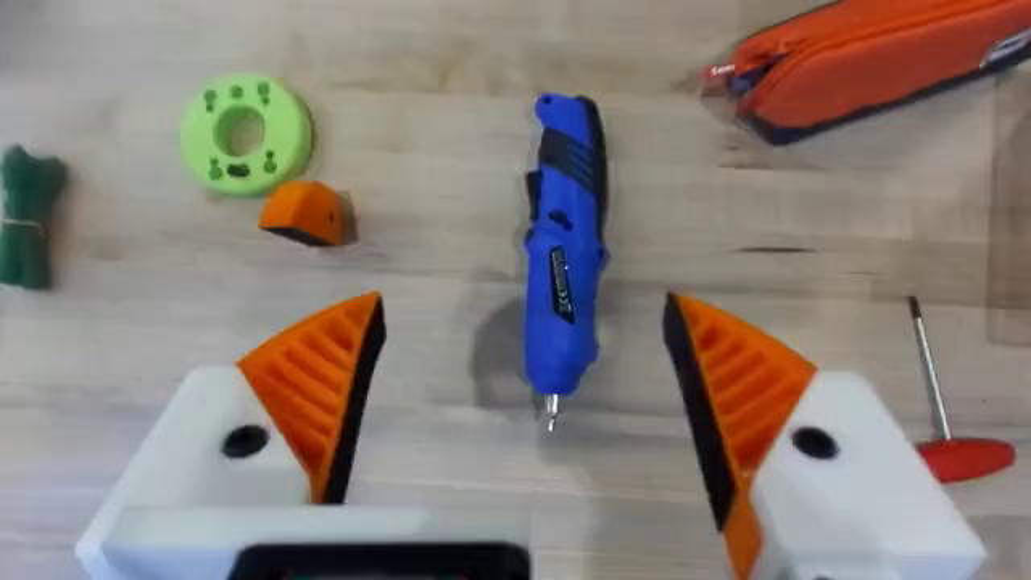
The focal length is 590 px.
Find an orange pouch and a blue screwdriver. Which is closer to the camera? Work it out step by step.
Orange pouch: at (861, 55), depth ≈ 33.7 cm
Blue screwdriver: at (567, 182), depth ≈ 38.7 cm
Compare the depths: 33.7 < 38.7
Answer: orange pouch
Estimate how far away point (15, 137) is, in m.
0.44
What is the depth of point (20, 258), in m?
0.42
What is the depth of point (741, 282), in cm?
41.7
